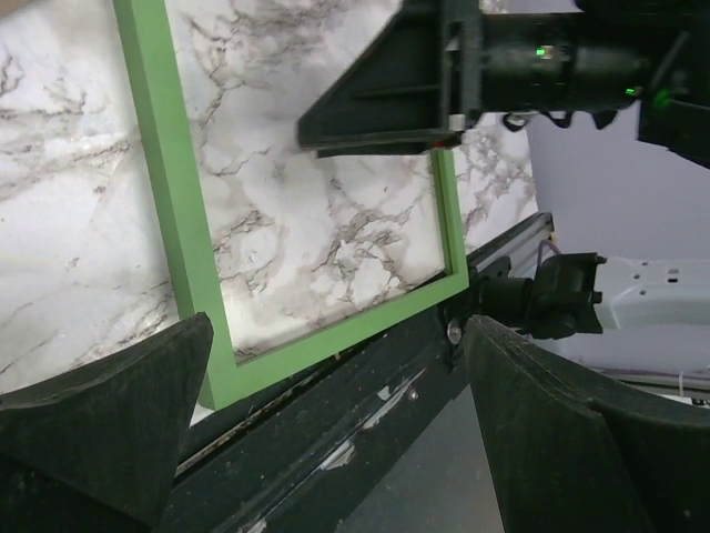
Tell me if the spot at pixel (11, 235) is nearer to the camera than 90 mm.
Nope.
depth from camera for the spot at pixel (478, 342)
132 mm.
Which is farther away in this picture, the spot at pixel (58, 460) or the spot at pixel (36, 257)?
The spot at pixel (36, 257).
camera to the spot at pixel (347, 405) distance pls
380 mm.
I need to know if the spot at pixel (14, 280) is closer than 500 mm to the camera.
Yep.
